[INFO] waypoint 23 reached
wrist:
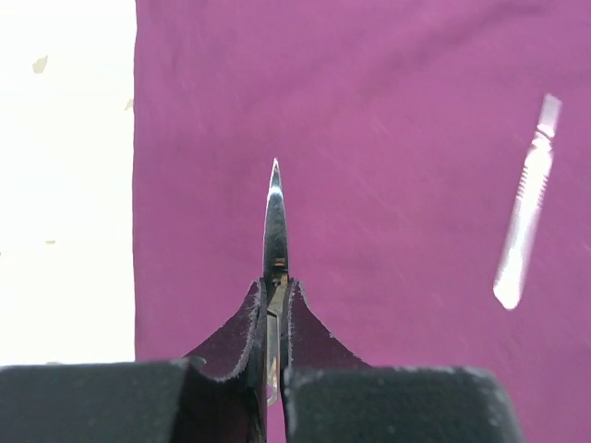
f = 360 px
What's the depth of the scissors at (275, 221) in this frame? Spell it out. Fourteen centimetres
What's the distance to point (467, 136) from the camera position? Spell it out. Twenty-three centimetres
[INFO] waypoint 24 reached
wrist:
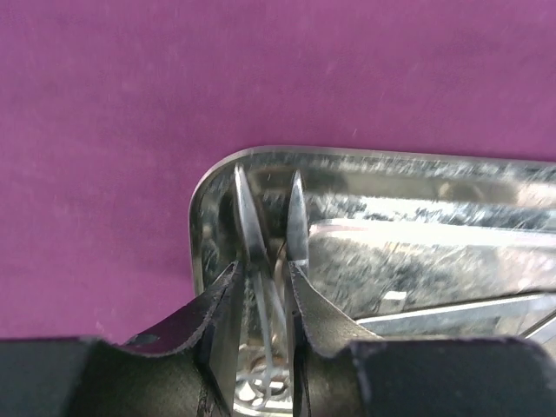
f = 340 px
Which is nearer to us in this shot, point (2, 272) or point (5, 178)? Point (5, 178)
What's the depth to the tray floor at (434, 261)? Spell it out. Fifteen centimetres
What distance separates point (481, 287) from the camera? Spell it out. Sixteen centimetres
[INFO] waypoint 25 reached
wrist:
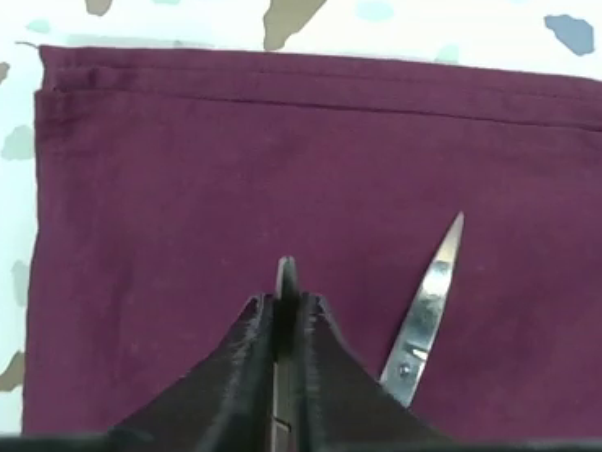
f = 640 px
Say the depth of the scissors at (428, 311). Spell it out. Eighteen centimetres
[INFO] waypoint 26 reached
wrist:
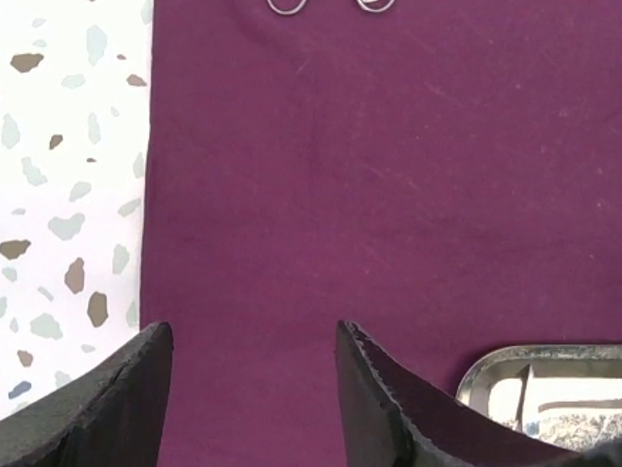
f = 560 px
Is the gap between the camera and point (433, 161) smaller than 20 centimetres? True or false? False
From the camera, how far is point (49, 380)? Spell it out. Thirty-two centimetres
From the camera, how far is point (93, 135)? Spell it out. Thirty-one centimetres
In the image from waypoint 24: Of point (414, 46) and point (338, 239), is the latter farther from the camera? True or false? True
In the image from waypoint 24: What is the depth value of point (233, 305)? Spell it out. Twelve centimetres
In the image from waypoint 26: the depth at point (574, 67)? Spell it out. Thirty centimetres
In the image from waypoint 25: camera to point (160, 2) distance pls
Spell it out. Nineteen centimetres
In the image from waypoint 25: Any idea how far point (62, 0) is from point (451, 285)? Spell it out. Fifteen centimetres
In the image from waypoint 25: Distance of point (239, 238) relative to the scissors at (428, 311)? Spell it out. Six centimetres
